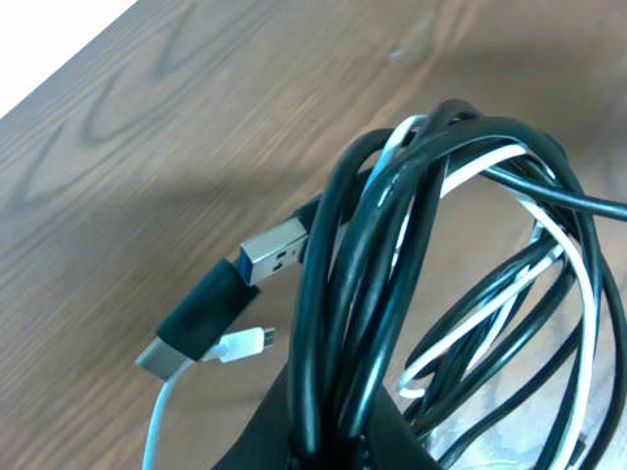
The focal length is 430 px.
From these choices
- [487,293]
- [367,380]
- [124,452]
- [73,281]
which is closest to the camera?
[367,380]

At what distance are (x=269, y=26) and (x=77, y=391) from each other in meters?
0.41

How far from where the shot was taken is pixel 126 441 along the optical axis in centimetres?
32.6

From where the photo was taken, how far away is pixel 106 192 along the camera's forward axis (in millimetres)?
413

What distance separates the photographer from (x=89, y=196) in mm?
413

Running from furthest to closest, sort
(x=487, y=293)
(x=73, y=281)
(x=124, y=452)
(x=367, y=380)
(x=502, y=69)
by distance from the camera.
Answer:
(x=502, y=69), (x=73, y=281), (x=124, y=452), (x=487, y=293), (x=367, y=380)

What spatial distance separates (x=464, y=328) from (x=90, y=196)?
389 millimetres

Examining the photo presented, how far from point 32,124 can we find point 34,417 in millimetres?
293

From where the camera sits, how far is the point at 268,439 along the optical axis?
0.06 meters

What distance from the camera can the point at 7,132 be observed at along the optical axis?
45.2 centimetres

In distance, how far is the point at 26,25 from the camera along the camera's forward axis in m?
0.43

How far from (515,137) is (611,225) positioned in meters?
0.33

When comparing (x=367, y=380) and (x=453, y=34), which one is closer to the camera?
(x=367, y=380)

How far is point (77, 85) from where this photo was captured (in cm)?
46.7

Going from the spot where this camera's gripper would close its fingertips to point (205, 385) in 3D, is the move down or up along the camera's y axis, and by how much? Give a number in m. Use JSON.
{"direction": "down", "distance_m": 0.085}

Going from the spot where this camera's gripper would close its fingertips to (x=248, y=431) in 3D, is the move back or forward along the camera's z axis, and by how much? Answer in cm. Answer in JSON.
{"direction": "back", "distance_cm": 3.0}

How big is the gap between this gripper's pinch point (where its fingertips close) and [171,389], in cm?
28.2

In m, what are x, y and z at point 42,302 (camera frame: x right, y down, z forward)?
(-0.236, 0.059, 0.376)

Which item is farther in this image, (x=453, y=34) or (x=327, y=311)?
(x=453, y=34)

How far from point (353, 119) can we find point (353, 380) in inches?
14.65

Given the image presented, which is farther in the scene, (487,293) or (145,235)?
(145,235)

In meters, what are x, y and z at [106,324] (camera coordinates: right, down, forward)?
(-0.174, 0.076, 0.363)

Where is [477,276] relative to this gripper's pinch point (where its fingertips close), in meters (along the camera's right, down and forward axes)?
(0.134, 0.000, 0.253)

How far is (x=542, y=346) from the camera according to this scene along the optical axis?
0.32m

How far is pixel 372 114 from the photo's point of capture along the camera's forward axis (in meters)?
0.42

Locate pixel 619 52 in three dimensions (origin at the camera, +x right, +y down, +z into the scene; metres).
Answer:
(0.315, -0.187, 0.419)

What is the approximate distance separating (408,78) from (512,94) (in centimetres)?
10.4
